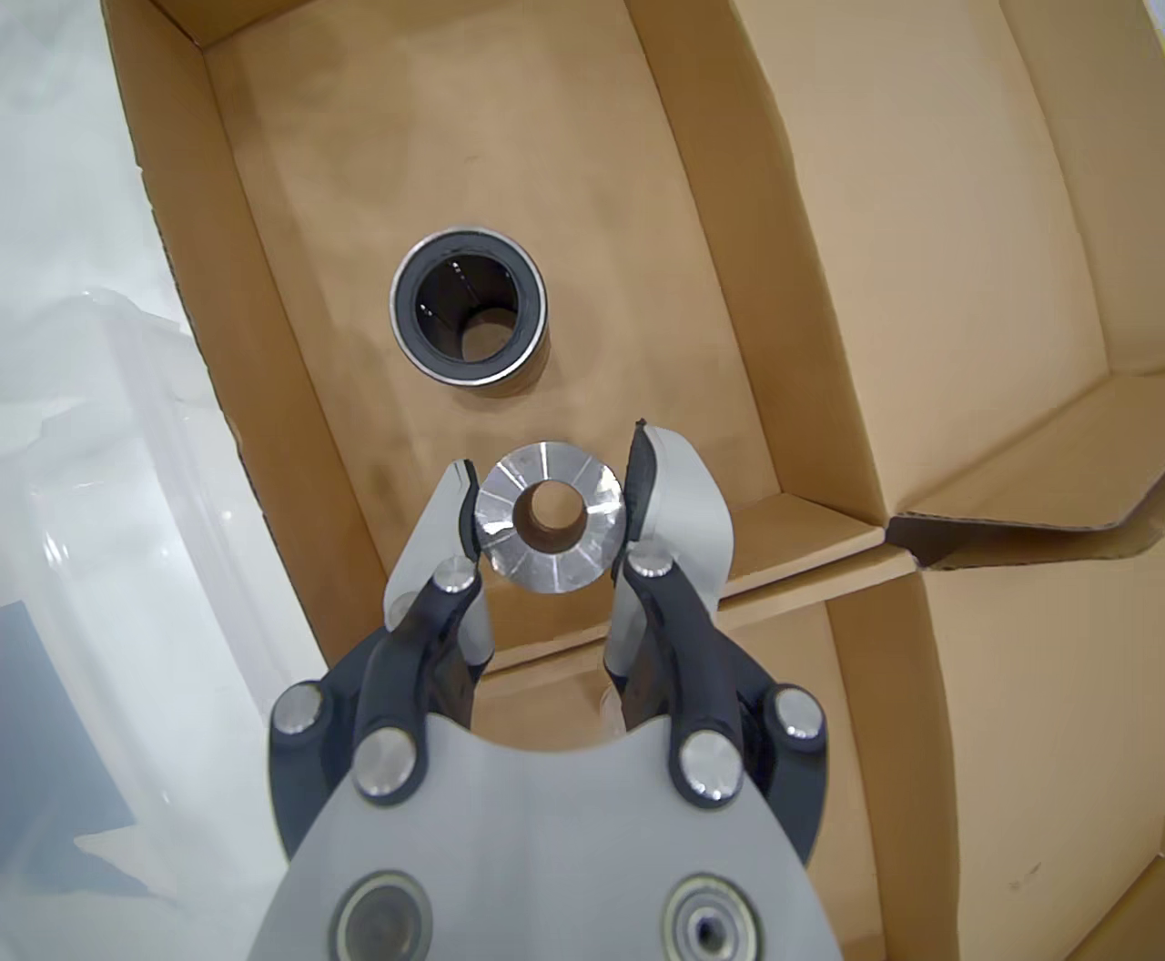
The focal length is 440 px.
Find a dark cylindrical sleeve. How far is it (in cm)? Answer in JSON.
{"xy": [469, 304], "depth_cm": 18.5}
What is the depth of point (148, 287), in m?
0.207
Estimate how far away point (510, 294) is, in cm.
17.2
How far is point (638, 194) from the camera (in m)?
0.199
